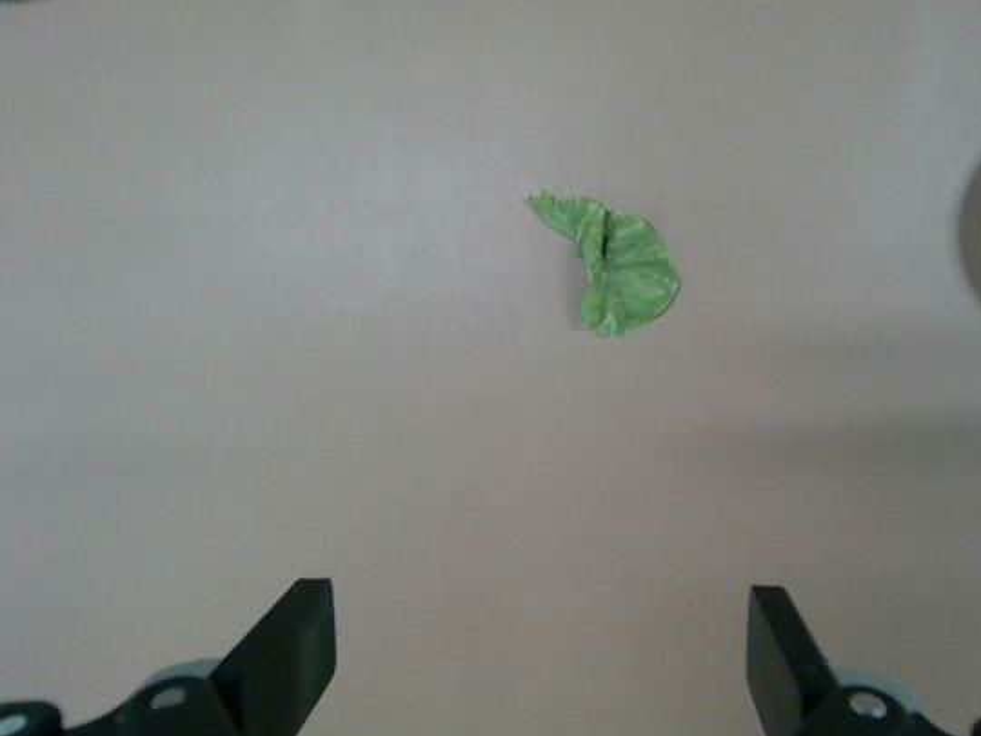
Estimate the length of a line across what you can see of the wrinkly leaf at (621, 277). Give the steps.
True size ≈ 11.8 cm
Opposite edges: (587, 199), (641, 324)
Size in pixels = sqrt((641 - 587)^2 + (324 - 199)^2) = 136 px
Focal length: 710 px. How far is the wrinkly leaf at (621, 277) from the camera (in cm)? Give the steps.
Depth = focal length * true size / size in pixels = 710 * 11.8 / 136 = 61.6 cm
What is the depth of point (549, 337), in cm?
63.0
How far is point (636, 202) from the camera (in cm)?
61.2
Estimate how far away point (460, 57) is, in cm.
60.7
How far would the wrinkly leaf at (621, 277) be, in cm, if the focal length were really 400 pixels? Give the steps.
Depth = focal length * true size / size in pixels = 400 * 11.8 / 136 = 34.7 cm
